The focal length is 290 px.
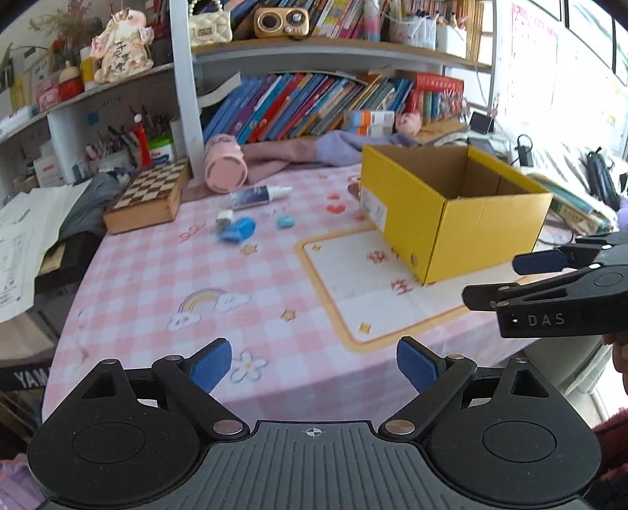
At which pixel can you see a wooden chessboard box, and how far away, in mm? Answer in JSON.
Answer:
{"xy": [147, 196], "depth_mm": 478}

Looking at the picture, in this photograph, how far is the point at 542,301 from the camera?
0.110 metres

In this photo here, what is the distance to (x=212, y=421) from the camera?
6.1 centimetres

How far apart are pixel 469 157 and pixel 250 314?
1.587 ft

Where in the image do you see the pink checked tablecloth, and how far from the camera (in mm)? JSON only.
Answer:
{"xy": [165, 274], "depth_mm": 374}

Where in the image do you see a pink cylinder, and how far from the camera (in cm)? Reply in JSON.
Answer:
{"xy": [225, 164], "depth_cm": 52.3}

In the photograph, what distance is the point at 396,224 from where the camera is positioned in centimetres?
38.7

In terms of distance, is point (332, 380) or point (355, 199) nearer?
point (332, 380)

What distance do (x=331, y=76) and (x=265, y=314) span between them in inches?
27.11

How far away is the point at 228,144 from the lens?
559 millimetres

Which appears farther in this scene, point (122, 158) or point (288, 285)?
point (122, 158)

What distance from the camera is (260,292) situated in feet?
1.132

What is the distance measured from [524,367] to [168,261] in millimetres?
435

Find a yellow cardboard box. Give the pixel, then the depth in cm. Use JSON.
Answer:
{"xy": [451, 219], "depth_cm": 28.9}

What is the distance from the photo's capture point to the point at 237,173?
54.4 centimetres

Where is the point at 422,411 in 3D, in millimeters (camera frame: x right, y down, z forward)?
(27, 36, 65)

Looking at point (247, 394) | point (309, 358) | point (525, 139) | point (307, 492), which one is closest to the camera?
point (307, 492)

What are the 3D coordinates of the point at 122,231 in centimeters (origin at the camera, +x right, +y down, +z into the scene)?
(-36.6, -7.3, 46.6)

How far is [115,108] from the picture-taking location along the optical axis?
67.7 centimetres

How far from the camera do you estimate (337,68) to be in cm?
77.5

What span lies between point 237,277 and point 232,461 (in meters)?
0.330
